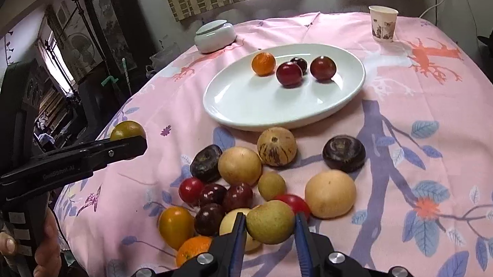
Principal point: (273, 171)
Q: Report x, y, z in cm for the paper cup, relative to the camera, with axes x right, y down, z forward.
A: (25.6, -32.3, 35.2)
